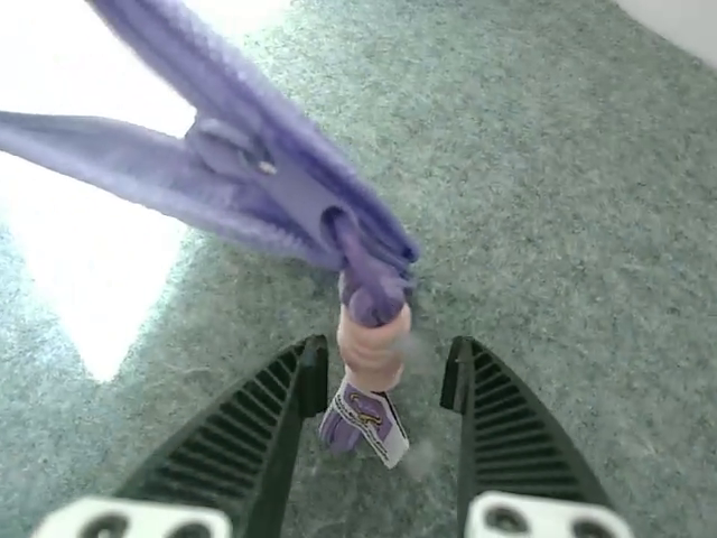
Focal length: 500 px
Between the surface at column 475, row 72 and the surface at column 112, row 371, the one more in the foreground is the surface at column 112, row 371.
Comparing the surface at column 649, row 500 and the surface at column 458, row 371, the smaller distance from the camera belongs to the surface at column 458, row 371.
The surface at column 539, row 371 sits 9.6 inches from the camera.
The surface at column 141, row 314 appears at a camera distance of 9.8 inches.
